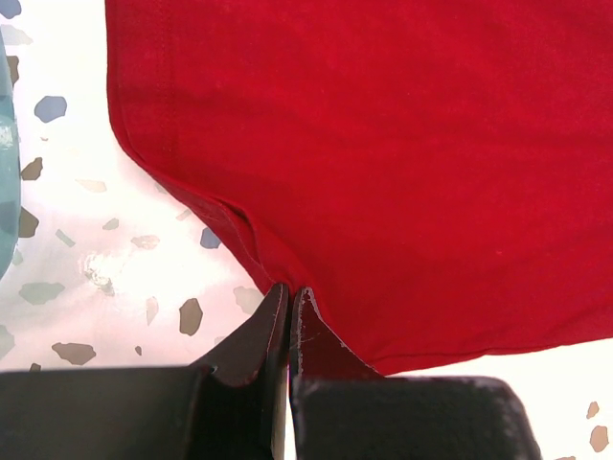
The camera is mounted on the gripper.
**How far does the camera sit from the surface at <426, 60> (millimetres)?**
~201 mm

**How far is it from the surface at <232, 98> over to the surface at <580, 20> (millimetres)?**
~203 mm

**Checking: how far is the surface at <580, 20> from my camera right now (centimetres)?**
~21.1 cm

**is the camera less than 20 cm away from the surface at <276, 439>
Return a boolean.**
true

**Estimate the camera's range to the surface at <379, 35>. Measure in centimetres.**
~19.7 cm

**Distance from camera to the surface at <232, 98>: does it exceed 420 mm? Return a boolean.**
false

